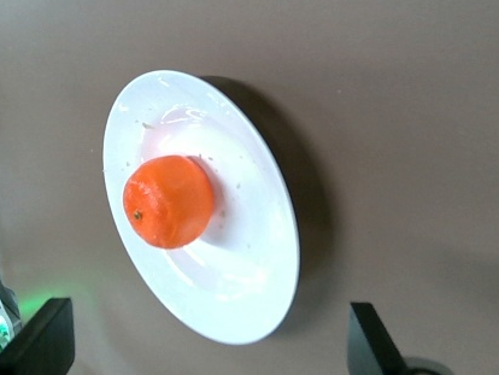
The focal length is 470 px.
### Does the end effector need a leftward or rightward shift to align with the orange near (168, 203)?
Left.

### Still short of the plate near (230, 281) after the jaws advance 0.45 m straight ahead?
Nope.

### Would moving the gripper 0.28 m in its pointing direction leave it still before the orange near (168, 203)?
Nope.

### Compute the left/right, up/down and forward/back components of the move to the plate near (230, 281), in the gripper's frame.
0.001 m right; 0.083 m down; 0.220 m forward.

